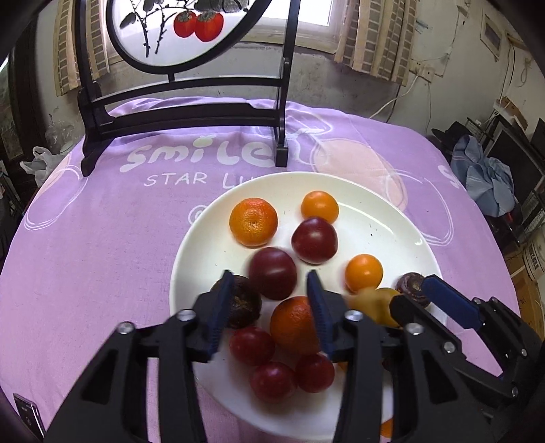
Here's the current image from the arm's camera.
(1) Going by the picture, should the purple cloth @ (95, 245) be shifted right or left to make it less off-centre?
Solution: right
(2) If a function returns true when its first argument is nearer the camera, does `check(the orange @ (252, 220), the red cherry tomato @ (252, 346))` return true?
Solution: no
